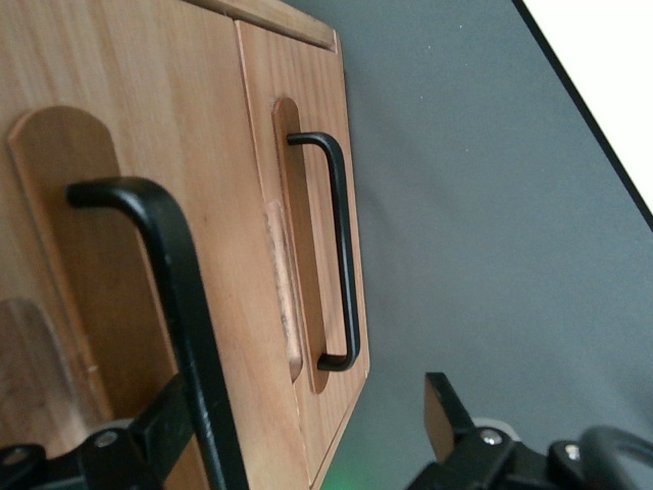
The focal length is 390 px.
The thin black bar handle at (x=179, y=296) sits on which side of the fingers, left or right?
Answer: Left
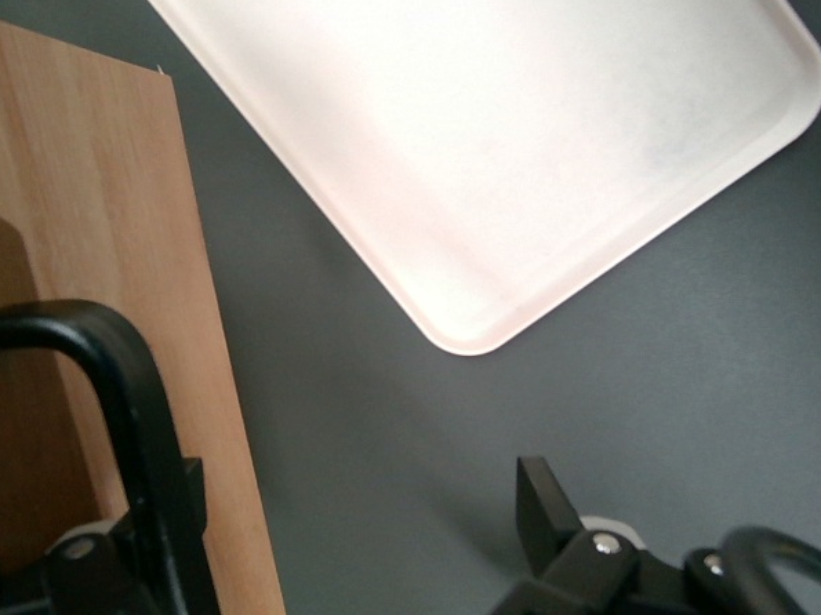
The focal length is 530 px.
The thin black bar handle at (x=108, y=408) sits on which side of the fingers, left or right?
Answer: Left
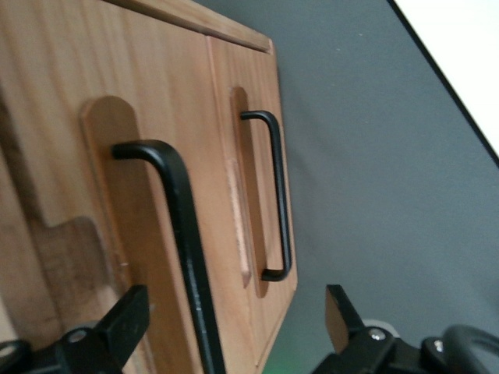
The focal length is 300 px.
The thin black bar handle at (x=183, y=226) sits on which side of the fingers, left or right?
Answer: Left
